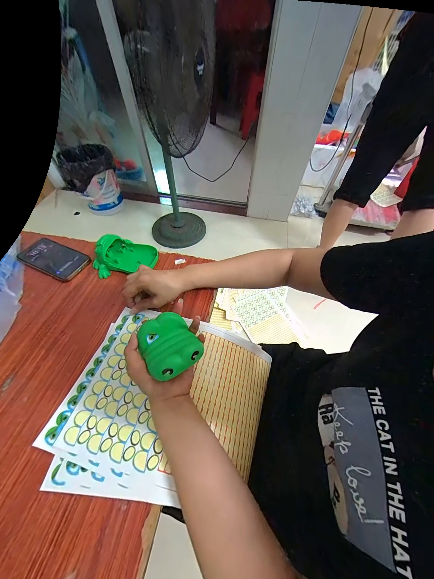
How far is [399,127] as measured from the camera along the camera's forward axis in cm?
65.2

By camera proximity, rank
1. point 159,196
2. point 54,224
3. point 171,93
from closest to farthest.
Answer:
1. point 171,93
2. point 54,224
3. point 159,196

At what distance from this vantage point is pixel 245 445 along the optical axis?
289 mm

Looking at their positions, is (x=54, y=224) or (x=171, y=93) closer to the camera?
(x=171, y=93)

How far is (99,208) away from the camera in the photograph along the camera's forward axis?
4.565ft

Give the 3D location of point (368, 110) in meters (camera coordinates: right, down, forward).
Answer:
(0.818, -0.965, 1.035)

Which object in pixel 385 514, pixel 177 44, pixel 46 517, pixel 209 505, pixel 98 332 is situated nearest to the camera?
pixel 385 514

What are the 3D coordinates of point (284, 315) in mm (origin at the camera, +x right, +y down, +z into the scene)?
(341, 133, 975)

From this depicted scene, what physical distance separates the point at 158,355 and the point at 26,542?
0.766ft

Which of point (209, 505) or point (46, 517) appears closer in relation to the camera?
point (209, 505)

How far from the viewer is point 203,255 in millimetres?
1296

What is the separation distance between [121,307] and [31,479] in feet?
0.810

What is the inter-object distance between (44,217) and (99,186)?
21.14 inches

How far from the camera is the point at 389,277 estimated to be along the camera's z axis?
254 mm

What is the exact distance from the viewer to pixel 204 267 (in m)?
0.354

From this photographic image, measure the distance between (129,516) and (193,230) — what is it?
1.254 metres

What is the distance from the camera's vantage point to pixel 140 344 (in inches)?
10.87

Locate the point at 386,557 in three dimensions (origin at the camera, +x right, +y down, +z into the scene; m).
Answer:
(0.127, 0.201, 0.144)

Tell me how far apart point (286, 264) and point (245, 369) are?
20.3 centimetres

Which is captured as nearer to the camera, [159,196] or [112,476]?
[112,476]

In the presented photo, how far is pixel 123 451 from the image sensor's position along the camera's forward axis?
252 millimetres

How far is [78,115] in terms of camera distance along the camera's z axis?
130.5 centimetres

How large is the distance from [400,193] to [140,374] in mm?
2106
